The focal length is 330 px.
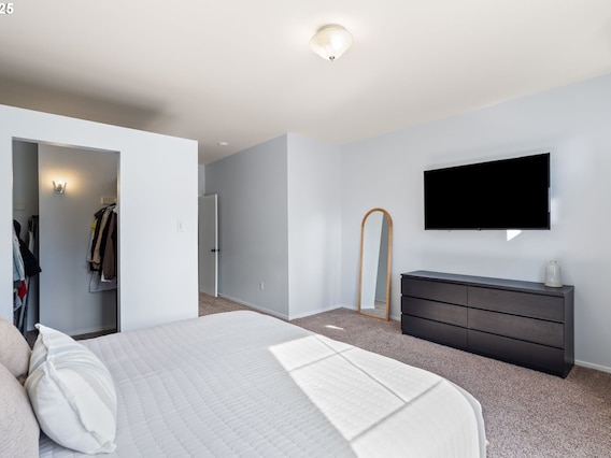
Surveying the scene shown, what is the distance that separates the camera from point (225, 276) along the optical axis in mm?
5541

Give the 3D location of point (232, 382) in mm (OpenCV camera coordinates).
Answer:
(-296, 625, 1334)

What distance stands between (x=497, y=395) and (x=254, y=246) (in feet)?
11.3

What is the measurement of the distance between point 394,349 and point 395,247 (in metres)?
1.43

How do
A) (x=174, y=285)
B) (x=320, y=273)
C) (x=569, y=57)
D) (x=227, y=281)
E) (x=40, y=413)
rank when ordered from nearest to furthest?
(x=40, y=413) < (x=569, y=57) < (x=174, y=285) < (x=320, y=273) < (x=227, y=281)

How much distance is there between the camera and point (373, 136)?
440cm

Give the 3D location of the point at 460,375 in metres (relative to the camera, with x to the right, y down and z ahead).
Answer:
(1.25, 1.18, 2.61)

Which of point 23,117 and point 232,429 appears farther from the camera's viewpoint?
point 23,117

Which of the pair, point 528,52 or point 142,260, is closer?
point 528,52

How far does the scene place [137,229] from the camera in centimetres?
292

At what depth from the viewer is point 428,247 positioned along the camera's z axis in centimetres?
387

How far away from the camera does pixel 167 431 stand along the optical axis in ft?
3.37

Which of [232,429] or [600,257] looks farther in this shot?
[600,257]

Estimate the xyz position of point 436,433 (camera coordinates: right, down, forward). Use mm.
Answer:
(419, 656, 1042)

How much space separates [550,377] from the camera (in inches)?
101

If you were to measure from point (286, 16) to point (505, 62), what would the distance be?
1704mm

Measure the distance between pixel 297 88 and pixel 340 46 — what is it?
0.89 m

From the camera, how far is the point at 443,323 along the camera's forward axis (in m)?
3.27

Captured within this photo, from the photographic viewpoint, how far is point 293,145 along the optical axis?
14.2 ft

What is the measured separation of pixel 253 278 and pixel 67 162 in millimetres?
2687

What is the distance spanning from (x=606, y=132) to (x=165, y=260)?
13.0 ft

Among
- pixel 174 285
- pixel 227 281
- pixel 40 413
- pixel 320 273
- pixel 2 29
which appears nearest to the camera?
pixel 40 413

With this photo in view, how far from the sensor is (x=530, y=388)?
239 centimetres
